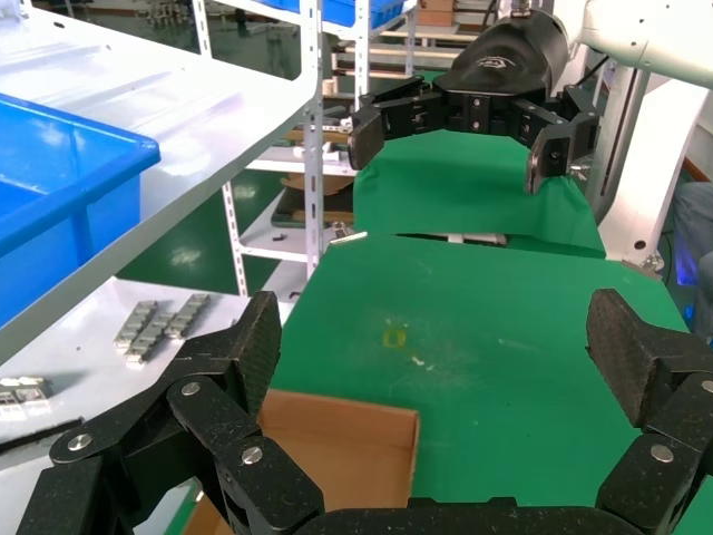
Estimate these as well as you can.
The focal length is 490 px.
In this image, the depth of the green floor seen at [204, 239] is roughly 244.8 centimetres.
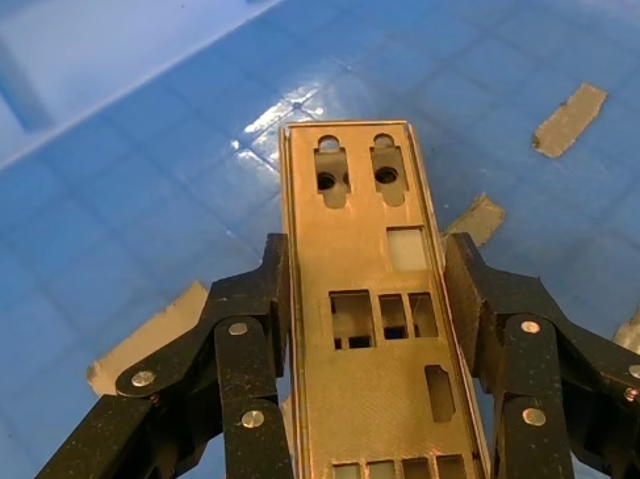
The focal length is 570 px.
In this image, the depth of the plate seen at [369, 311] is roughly 15.5 centimetres.
